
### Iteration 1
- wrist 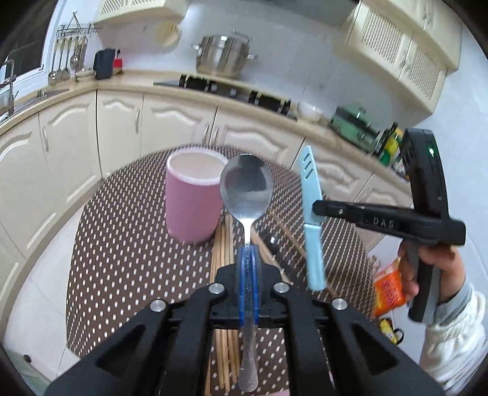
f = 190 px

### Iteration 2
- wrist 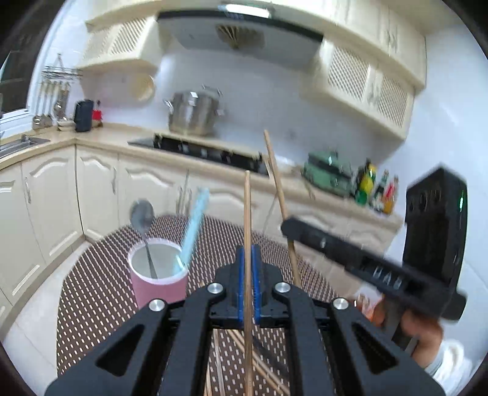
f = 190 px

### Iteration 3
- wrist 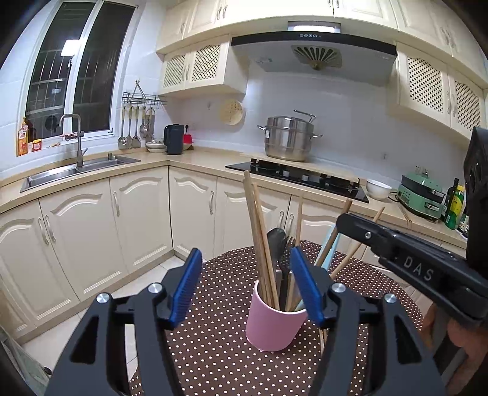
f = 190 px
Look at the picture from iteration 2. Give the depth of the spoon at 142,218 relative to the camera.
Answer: Its depth is about 23.1 cm.
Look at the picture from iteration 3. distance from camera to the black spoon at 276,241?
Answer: 25.4 cm.
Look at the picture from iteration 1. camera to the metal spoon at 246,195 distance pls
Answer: The depth is 13.5 cm.
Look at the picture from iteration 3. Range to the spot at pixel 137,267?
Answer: Approximately 110.4 cm.
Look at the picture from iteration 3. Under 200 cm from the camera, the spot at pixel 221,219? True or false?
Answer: True.
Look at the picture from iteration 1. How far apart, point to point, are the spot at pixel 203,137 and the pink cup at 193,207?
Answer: My estimate is 72.0 cm.
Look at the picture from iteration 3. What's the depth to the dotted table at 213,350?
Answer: Roughly 21.4 cm.
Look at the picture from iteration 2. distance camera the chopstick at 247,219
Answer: It's about 13.7 cm away.
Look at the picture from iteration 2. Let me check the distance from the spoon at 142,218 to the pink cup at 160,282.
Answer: Around 9.2 cm.
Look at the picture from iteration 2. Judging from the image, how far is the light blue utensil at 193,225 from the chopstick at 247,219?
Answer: My estimate is 11.4 cm.
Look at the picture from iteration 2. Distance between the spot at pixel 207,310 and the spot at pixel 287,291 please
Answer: About 3.6 cm, straight-line.
